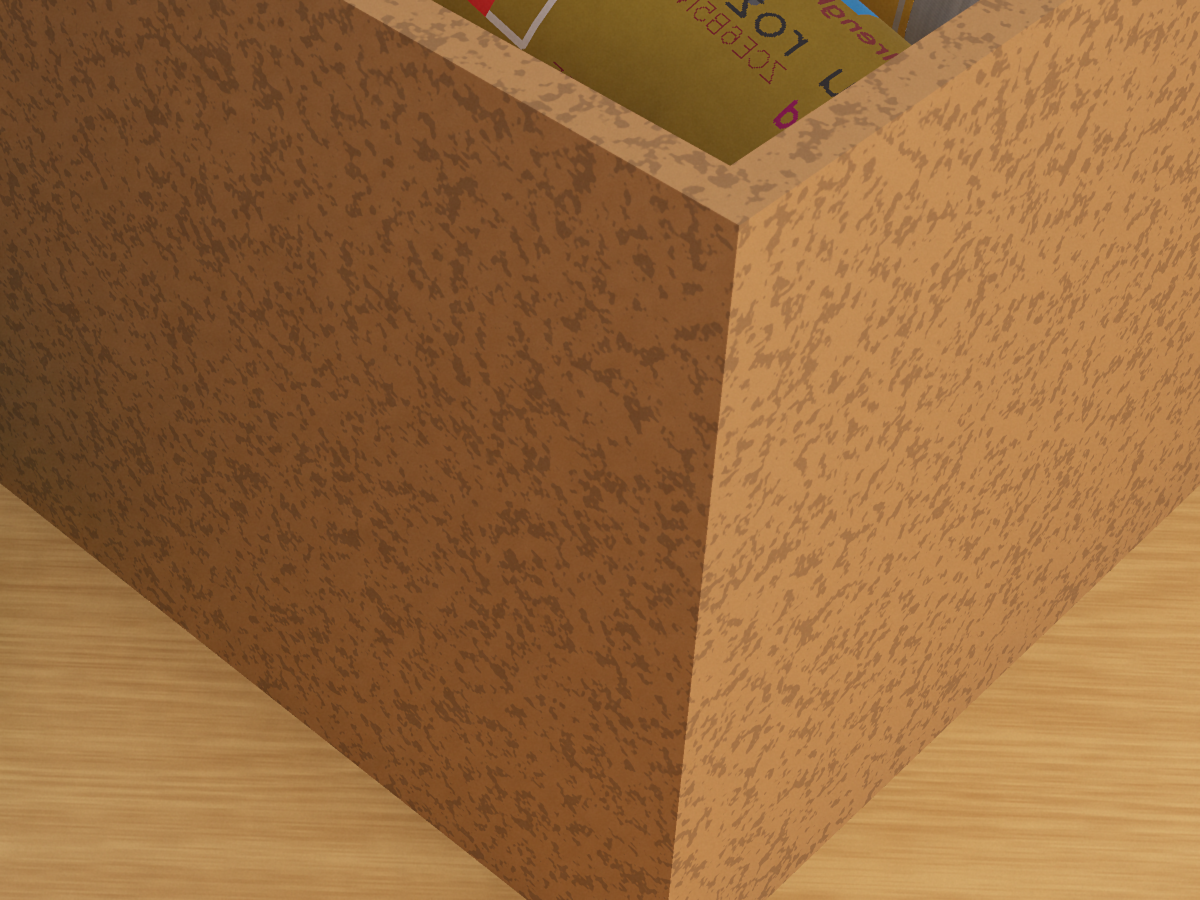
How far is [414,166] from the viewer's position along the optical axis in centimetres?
32.0

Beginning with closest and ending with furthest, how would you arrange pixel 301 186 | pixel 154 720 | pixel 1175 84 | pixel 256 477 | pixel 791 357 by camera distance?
pixel 791 357 → pixel 301 186 → pixel 1175 84 → pixel 256 477 → pixel 154 720

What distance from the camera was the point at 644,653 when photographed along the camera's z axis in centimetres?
34.3

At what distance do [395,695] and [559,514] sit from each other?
8.0 cm

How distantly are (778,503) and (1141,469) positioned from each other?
0.499 ft

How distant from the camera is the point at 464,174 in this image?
0.31 metres

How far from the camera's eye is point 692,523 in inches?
12.50

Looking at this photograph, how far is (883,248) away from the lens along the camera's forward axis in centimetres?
31.4

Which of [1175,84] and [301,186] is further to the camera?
[1175,84]

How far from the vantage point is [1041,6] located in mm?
318

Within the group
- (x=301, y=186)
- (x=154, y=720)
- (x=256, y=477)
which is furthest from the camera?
(x=154, y=720)

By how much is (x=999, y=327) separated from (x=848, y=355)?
0.05 metres

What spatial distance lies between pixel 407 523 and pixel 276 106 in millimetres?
74

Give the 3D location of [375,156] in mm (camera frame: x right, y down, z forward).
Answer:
(-32, -42, 325)

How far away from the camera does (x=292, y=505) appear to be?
0.40 meters

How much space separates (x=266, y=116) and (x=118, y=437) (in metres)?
0.11

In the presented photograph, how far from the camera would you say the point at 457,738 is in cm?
39.8

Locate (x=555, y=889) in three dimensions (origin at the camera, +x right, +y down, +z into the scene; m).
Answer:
(-0.008, 0.077, 0.401)

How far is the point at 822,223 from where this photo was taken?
0.972 ft

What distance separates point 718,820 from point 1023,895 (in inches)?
2.90

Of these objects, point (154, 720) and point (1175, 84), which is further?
point (154, 720)

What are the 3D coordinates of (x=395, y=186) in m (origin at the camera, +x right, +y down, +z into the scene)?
(-0.029, -0.037, 0.326)

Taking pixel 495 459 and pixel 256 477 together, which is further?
pixel 256 477
